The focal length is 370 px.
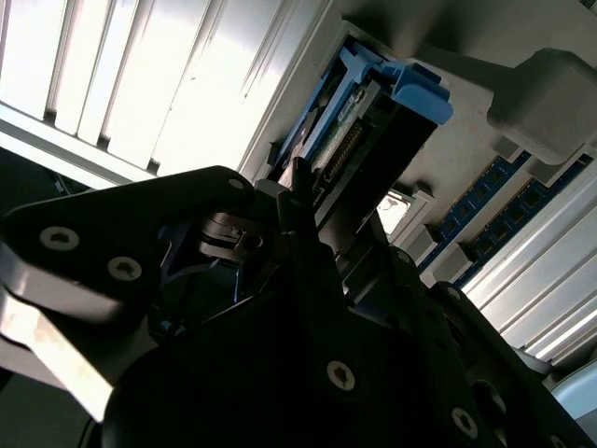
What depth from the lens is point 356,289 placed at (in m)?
0.13

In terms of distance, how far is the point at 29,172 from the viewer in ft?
3.93

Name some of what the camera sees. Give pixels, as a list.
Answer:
- disk (373, 132)

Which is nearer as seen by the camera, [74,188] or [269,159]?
[269,159]

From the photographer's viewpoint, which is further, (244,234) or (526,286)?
(526,286)

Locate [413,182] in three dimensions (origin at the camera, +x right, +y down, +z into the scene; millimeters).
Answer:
(88, -30, 280)

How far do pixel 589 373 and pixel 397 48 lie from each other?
35.3cm

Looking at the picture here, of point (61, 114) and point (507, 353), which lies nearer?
point (507, 353)

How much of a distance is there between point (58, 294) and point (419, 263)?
0.27 m

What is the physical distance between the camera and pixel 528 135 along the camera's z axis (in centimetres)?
12.1

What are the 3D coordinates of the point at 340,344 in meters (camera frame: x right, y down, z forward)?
(0.008, 0.024, 0.071)

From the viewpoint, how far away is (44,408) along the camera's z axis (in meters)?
1.28

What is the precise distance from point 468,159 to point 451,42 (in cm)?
8.2

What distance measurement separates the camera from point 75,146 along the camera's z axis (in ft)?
0.91

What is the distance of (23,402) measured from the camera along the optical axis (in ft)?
4.13

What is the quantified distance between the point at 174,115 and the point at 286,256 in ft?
0.70

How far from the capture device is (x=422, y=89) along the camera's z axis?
106mm

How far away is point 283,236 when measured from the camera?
0.10 metres
